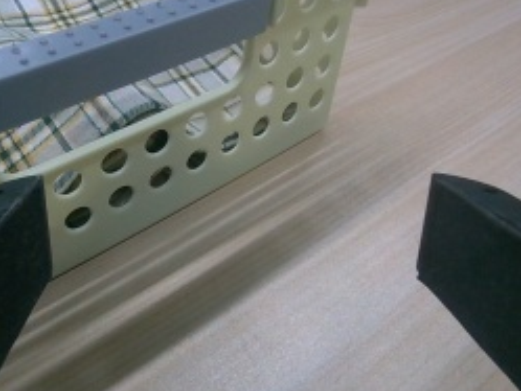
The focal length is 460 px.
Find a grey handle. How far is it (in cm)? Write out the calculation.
Location: (116, 47)
Edge pixels: (110, 17), (132, 82)
Size in the image = √((132 - 110)² + (82 - 17)²) = 69 px
Real size ≈ 1.5 cm
Distance from the camera = focal length × real size / size in the image = 460 × 1.5 / 69 = 10.0 cm
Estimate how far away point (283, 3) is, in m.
0.14
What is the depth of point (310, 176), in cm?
18.3
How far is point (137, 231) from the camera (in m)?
0.16
